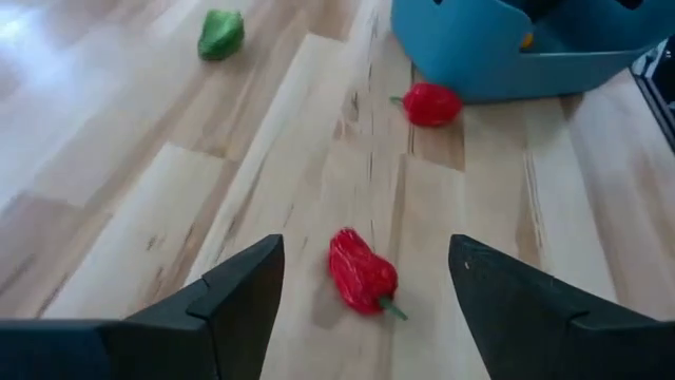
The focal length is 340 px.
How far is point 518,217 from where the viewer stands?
8.08 inches

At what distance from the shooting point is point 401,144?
221mm

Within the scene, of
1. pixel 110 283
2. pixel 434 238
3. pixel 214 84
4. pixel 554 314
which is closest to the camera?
pixel 554 314

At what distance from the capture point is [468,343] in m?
0.156

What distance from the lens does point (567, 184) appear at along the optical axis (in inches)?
9.10

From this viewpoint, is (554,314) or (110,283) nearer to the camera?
(554,314)

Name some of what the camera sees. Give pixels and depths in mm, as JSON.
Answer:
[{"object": "red pepper", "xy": [361, 273], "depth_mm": 148}]

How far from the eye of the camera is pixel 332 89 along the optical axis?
9.41 inches

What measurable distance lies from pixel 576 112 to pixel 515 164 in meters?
0.105

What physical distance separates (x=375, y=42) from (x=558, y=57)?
133mm

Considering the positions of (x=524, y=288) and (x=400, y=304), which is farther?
(x=400, y=304)

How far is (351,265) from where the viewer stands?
15.0cm

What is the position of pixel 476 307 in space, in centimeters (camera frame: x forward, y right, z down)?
(8.9, 3.6, 3.0)

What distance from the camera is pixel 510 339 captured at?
0.075 metres

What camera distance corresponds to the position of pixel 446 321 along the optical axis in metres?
0.160

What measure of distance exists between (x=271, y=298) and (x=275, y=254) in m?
0.011

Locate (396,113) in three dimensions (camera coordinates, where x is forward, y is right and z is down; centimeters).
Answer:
(23.7, 3.9, -5.5)

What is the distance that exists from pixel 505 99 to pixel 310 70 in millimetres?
152
